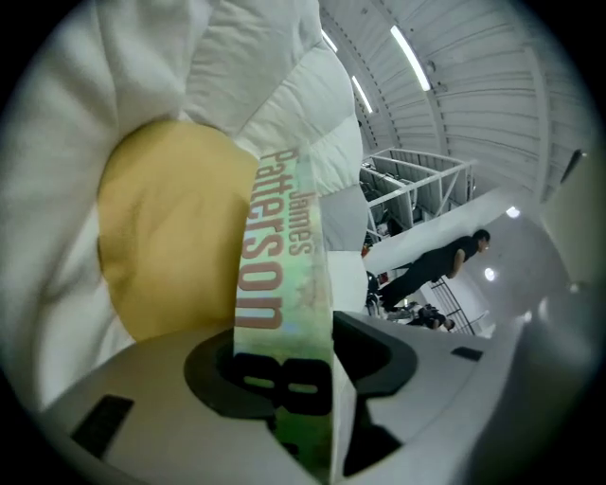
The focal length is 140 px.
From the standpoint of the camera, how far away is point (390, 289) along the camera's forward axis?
1391 millimetres

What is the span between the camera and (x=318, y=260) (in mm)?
80

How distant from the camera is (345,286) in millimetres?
413

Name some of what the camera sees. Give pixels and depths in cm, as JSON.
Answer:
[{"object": "book", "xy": [283, 284], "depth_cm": 7.7}]

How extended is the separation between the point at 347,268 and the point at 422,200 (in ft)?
6.659

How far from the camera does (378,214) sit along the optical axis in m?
1.548

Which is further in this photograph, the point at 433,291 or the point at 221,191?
the point at 433,291

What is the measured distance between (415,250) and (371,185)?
4.695ft

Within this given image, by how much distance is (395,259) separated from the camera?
1.365 m

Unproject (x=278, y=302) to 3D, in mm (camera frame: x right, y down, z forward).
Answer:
(-13, 32, 73)

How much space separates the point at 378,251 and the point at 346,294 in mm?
1247

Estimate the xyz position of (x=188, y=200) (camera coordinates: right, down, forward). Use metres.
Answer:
(-0.106, -0.040, 0.110)

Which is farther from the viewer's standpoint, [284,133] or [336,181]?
[336,181]

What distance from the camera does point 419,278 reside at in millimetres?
1241

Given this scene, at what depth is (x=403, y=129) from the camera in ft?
9.717

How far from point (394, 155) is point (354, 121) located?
10.229 ft

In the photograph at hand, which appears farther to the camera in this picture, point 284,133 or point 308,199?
point 284,133

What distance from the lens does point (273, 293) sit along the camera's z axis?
0.250 ft
